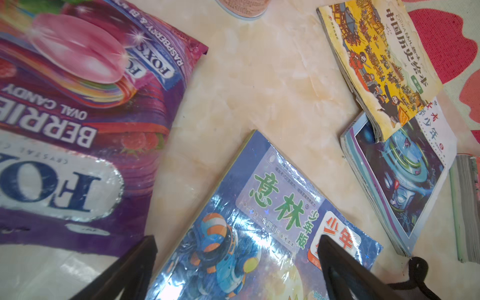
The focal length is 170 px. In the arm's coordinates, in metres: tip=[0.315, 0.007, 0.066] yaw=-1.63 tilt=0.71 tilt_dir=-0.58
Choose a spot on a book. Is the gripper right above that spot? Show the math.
Book: at (392, 79)
Going straight down, the gripper lands at: (214, 219)
Gap right in the image ≈ 0.271 m
Gap up in the image ≈ 0.165 m
Image right, in the arm's axes = (cos(yaw), sin(yaw)) = (cos(-1.63), sin(-1.63)) = (-0.059, -0.998)
Image up, in the arm's axes = (-sin(yaw), cos(yaw)) = (0.998, -0.059)
Move = gap right * image right + gap up * image up = 0.271 * (-0.059, -0.998) + 0.165 * (0.998, -0.059) = (0.149, -0.280) m
Goal = tip + move = (0.315, 0.007) + (0.149, -0.280) = (0.464, -0.273) m
Length of the move = sqrt(0.149^2 + (-0.280)^2) = 0.317 m
Lined up (within 0.02 m)? 0.317 >= 0.02, so no
